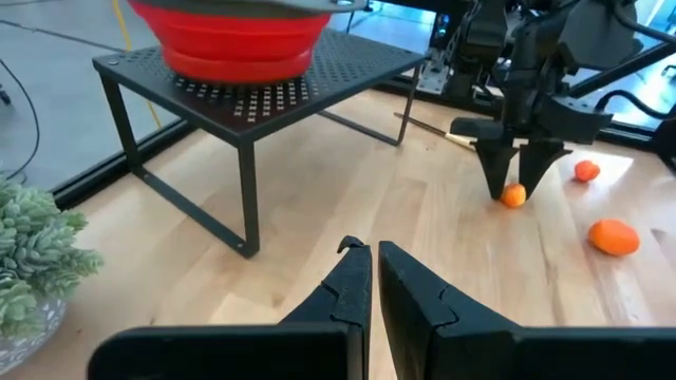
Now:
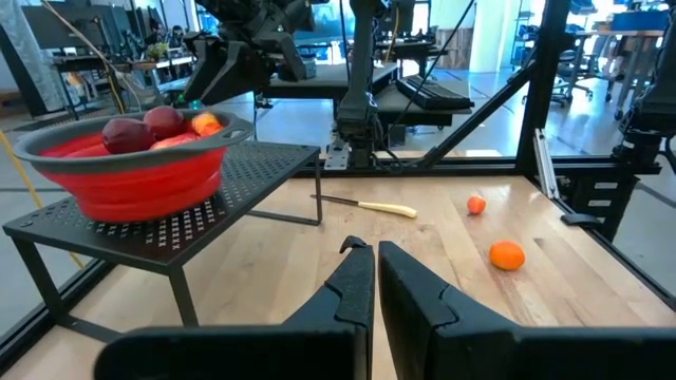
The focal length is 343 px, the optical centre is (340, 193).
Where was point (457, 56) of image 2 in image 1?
out of view
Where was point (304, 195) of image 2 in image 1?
[387, 112]
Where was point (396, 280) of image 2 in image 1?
on the gripper
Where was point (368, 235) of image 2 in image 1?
[448, 173]
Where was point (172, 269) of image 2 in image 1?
[243, 142]
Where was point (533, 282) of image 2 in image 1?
[639, 276]
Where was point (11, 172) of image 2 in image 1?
[118, 33]
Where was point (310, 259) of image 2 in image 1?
[380, 178]
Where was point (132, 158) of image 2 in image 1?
[224, 1]
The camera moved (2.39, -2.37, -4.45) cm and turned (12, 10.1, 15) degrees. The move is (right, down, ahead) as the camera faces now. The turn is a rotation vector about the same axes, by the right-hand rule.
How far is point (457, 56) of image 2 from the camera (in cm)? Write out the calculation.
In image 1: out of view, so can't triangulate
Estimated depth ~ 516.4 cm
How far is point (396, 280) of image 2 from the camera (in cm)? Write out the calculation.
In image 1: it moves with the camera, so can't triangulate
Estimated depth ~ 8.1 cm
